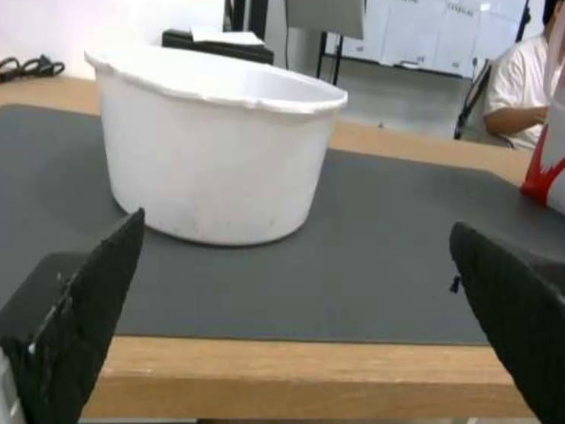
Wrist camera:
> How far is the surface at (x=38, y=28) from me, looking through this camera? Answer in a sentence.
Seen from the camera, the surface at (x=38, y=28) lies at a depth of 716 millimetres.
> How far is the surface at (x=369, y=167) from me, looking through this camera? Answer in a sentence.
Seen from the camera, the surface at (x=369, y=167) lies at a depth of 582 millimetres.
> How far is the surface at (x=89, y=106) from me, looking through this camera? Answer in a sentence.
Seen from the camera, the surface at (x=89, y=106) lies at a depth of 585 millimetres.
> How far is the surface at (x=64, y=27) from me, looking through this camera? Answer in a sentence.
Seen from the camera, the surface at (x=64, y=27) lies at a depth of 725 millimetres.
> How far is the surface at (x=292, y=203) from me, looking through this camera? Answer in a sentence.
Seen from the camera, the surface at (x=292, y=203) lies at a depth of 320 millimetres.
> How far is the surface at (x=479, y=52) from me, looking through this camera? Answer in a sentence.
Seen from the camera, the surface at (x=479, y=52) lies at a depth of 3003 millimetres.
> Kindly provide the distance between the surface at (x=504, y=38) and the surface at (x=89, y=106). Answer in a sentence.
Measured point to point, the surface at (x=504, y=38) and the surface at (x=89, y=106) are 3310 millimetres apart.
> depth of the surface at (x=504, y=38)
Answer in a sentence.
The z-distance from the camera to the surface at (x=504, y=38) is 3007 millimetres.
